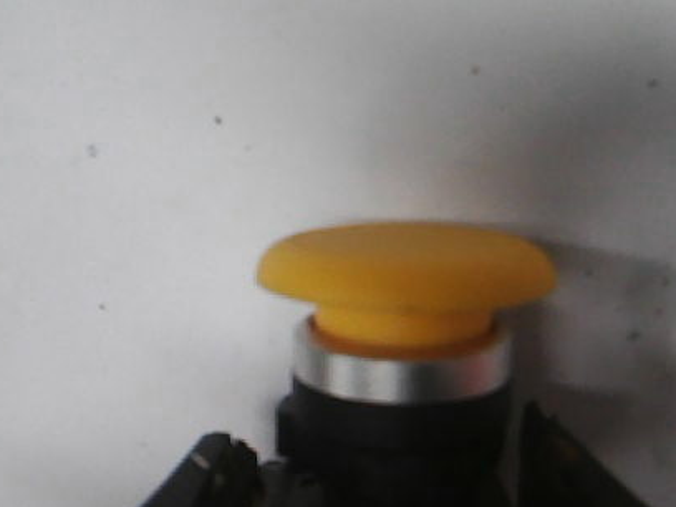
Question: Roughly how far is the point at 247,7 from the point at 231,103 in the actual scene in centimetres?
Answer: 1.5 centimeters

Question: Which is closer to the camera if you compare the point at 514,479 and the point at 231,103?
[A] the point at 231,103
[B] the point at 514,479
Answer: [B]

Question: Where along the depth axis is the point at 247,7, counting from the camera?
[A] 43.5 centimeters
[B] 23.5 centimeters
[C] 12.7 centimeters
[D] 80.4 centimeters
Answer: [C]

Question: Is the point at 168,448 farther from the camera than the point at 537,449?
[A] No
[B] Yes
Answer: [B]

